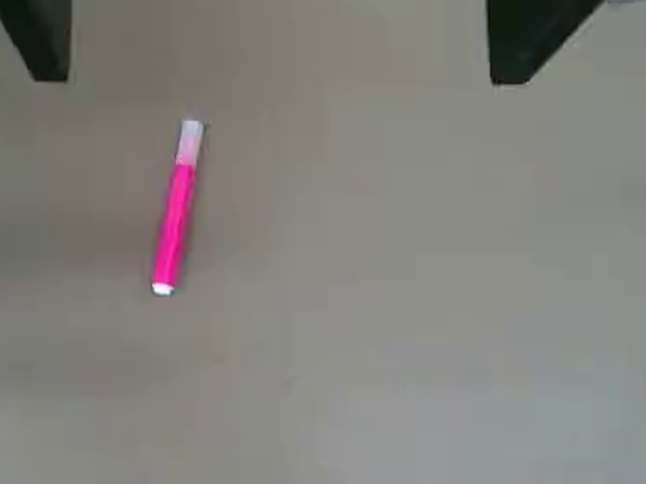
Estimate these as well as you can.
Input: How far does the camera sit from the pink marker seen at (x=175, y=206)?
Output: The depth is 0.516 meters.
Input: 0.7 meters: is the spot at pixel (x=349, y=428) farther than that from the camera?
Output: No.
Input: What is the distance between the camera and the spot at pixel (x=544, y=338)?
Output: 0.533 meters or so.
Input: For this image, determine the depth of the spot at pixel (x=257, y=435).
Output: Maybe 0.493 meters.
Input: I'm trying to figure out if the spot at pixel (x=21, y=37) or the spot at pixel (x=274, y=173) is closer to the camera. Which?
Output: The spot at pixel (x=21, y=37) is closest.
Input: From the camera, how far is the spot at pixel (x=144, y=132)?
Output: 0.537 meters.
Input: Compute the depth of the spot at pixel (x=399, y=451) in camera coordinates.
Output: Somewhere near 0.502 meters.
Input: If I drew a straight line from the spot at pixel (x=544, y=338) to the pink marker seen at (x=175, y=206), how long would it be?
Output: They're about 0.284 meters apart.
